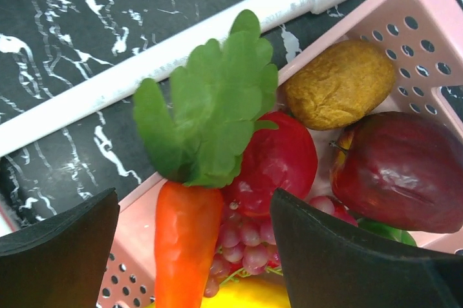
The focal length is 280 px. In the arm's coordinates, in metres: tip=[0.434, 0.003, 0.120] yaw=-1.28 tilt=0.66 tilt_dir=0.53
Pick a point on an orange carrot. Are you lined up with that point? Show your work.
Orange carrot: at (187, 239)
Spot straight below the gripper: (196, 188)
Gap right in the picture ≈ -0.005 m
Gap up in the picture ≈ -0.032 m
Picture right, in the arm's axes = (cos(yaw), sin(yaw)) = (cos(-1.28), sin(-1.28)) = (0.287, -0.958)
Picture up, in the arm's axes = (-sin(yaw), cos(yaw)) = (0.958, 0.287)
Move = gap right · picture right + gap up · picture up = -0.005 · (0.287, -0.958) + (-0.032) · (0.958, 0.287) = (-0.032, -0.004) m
Target = tip + move = (0.434, 0.003) + (-0.032, -0.004) = (0.402, -0.001) m
Distance to move = √((-0.032)² + (-0.004)²) = 0.032 m
Lined up (within 0.02 m)? 0.032 ≥ 0.02, so no
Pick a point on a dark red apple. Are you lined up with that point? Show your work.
Dark red apple: at (400, 171)
Spot straight below the gripper: (196, 188)
Gap right in the picture ≈ 0.114 m
Gap up in the picture ≈ 0.010 m
Picture right, in the arm's axes = (cos(yaw), sin(yaw)) = (cos(-1.28), sin(-1.28)) = (0.287, -0.958)
Picture up, in the arm's axes = (-sin(yaw), cos(yaw)) = (0.958, 0.287)
Move = gap right · picture right + gap up · picture up = 0.114 · (0.287, -0.958) + 0.010 · (0.958, 0.287) = (0.042, -0.106) m
Target = tip + move = (0.434, 0.003) + (0.042, -0.106) = (0.476, -0.103) m
Distance to move = √(0.042² + (-0.106)²) = 0.114 m
Lined up (within 0.02 m)? 0.114 ≥ 0.02, so no
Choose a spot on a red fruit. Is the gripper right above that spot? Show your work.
Red fruit: at (278, 162)
Spot straight below the gripper: (196, 188)
Gap right in the picture ≈ 0.046 m
Gap up in the picture ≈ 0.012 m
Picture right, in the arm's axes = (cos(yaw), sin(yaw)) = (cos(-1.28), sin(-1.28)) = (0.287, -0.958)
Picture up, in the arm's axes = (-sin(yaw), cos(yaw)) = (0.958, 0.287)
Move = gap right · picture right + gap up · picture up = 0.046 · (0.287, -0.958) + 0.012 · (0.958, 0.287) = (0.025, -0.041) m
Target = tip + move = (0.434, 0.003) + (0.025, -0.041) = (0.459, -0.038) m
Distance to move = √(0.025² + (-0.041)²) = 0.048 m
Lined up (within 0.02 m)? 0.048 ≥ 0.02, so no
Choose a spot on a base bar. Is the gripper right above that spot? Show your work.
Base bar: at (117, 78)
Spot straight below the gripper: (196, 188)
Gap right in the picture ≈ -0.070 m
Gap up in the picture ≈ 0.064 m
Picture right, in the arm's axes = (cos(yaw), sin(yaw)) = (cos(-1.28), sin(-1.28)) = (0.287, -0.958)
Picture up, in the arm's axes = (-sin(yaw), cos(yaw)) = (0.958, 0.287)
Move = gap right · picture right + gap up · picture up = -0.070 · (0.287, -0.958) + 0.064 · (0.958, 0.287) = (0.041, 0.085) m
Target = tip + move = (0.434, 0.003) + (0.041, 0.085) = (0.475, 0.088) m
Distance to move = √(0.041² + 0.085²) = 0.094 m
Lined up (within 0.02 m)? 0.094 ≥ 0.02, so no
